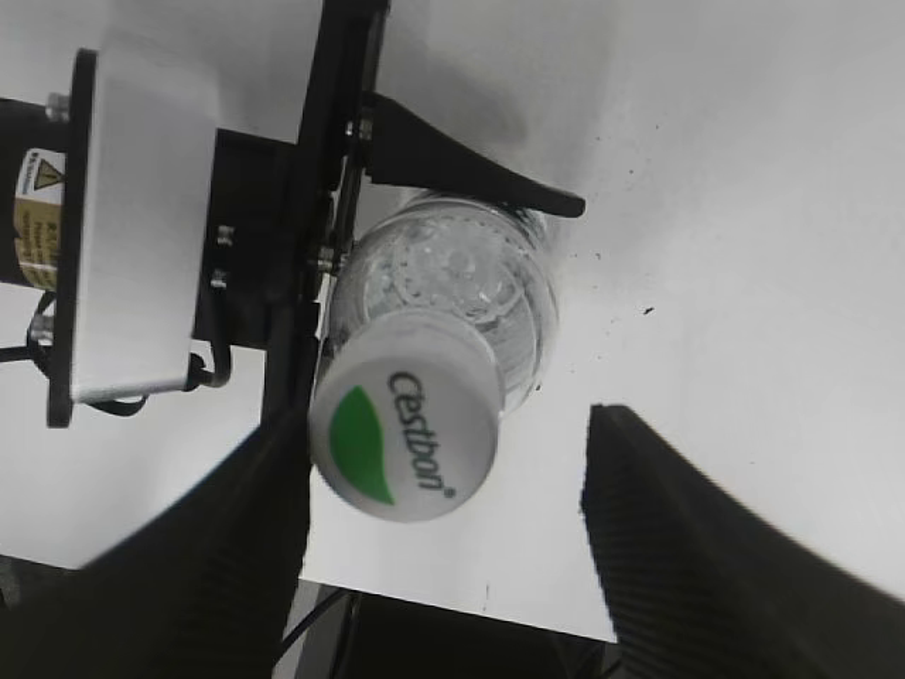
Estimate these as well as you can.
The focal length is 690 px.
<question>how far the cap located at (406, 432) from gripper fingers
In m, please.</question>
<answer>0.012</answer>
